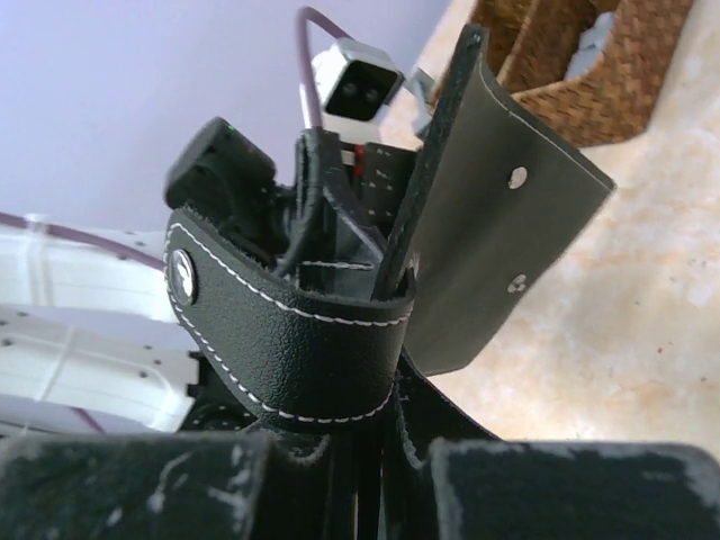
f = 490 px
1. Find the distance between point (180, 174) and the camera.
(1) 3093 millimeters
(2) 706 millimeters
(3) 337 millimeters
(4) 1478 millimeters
3
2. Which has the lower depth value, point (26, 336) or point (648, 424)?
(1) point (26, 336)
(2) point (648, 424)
2
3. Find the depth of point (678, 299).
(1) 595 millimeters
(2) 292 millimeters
2
